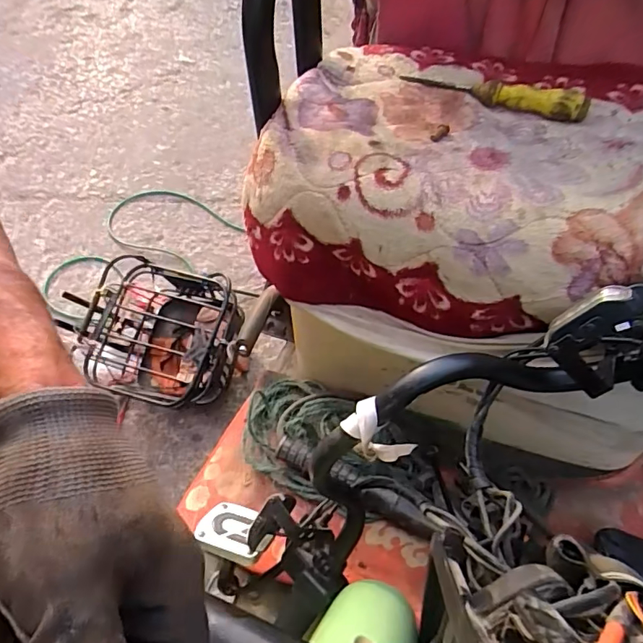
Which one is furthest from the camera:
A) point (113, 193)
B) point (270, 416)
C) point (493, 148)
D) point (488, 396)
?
point (113, 193)

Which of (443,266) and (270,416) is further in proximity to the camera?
(270,416)

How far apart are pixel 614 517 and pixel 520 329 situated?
366 mm

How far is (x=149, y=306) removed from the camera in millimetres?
1219

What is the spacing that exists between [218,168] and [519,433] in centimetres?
142.7

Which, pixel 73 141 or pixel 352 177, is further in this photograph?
pixel 73 141

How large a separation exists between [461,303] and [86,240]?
56.29 inches

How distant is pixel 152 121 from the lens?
2047 millimetres

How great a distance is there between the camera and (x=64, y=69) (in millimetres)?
2325

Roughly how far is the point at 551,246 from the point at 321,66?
1.164 ft

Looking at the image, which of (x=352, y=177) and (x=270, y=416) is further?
(x=270, y=416)

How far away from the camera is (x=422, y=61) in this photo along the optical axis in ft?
2.064

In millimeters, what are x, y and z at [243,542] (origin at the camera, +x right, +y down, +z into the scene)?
(-91, 256, 572)

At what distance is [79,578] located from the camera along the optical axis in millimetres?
156

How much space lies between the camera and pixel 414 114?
1.814ft

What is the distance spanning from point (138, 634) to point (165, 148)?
1.933 m

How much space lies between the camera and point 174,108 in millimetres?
2119

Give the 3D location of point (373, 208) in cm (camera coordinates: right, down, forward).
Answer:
(5.0, -11.0, 48.1)

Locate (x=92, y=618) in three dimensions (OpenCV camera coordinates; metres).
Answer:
(-0.072, 0.093, 0.154)

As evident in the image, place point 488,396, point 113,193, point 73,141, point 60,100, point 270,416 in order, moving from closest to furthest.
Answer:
1. point 488,396
2. point 270,416
3. point 113,193
4. point 73,141
5. point 60,100

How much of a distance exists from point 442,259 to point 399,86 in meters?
0.253

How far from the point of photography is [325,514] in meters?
0.576

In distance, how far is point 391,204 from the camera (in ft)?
1.563
